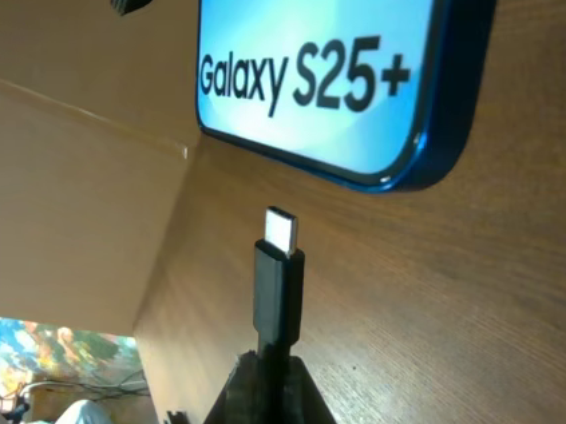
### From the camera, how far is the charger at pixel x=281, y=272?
Around 3.4in.

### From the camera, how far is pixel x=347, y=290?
Around 14.4in.

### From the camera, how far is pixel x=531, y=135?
Around 10.4in.

